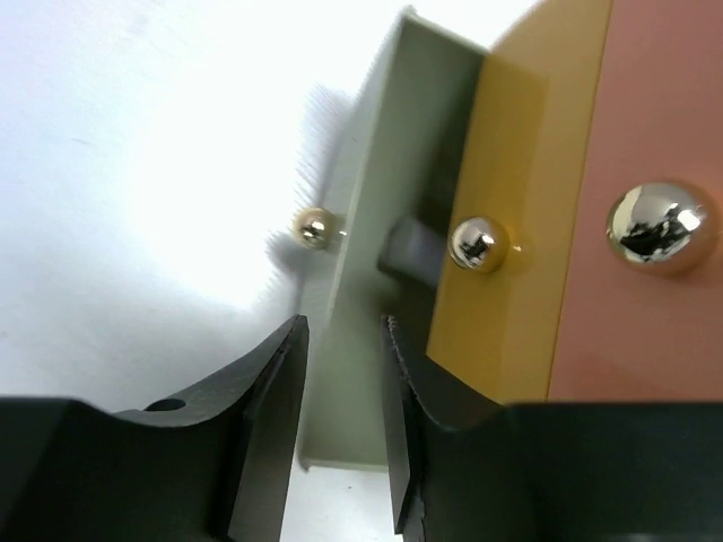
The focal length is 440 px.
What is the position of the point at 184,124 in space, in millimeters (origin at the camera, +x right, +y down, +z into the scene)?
(-107, -92, 265)

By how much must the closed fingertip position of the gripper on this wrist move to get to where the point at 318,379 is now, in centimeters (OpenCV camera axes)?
(-1.3, 2.8, 4.5)

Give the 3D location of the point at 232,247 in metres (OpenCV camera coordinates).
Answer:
(-0.080, -0.018, 0.272)

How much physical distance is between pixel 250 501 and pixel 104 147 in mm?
246

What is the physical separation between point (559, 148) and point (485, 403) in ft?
0.363

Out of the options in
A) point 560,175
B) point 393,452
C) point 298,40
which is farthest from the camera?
point 298,40

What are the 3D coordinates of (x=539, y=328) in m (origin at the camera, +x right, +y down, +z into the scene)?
(0.058, 0.016, 0.145)

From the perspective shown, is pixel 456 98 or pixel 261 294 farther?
pixel 261 294

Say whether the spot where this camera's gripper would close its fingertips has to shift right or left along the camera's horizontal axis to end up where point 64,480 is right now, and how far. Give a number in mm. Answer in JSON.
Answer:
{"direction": "left", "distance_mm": 16}

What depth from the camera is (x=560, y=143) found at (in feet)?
0.503

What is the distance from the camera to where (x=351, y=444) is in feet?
0.659

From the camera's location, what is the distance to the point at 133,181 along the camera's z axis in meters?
0.256

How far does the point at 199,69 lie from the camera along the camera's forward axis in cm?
26.8

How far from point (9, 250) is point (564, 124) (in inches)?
10.89

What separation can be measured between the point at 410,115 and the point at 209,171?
13.1 centimetres

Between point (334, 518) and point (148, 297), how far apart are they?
0.607ft

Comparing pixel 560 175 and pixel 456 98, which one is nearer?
pixel 560 175

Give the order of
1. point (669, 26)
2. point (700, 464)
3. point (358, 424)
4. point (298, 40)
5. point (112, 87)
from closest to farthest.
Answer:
1. point (700, 464)
2. point (669, 26)
3. point (358, 424)
4. point (112, 87)
5. point (298, 40)

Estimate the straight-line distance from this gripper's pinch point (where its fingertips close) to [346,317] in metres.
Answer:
0.049

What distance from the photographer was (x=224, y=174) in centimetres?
27.2

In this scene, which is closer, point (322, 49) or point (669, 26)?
point (669, 26)

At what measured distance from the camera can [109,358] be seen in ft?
0.820

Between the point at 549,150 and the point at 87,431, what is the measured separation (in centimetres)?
16.3

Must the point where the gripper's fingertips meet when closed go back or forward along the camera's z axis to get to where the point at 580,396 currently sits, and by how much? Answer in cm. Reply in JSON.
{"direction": "back", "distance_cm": 2.5}

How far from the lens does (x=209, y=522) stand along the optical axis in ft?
0.208

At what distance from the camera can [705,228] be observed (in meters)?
0.098

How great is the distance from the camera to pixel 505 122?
7.46 inches
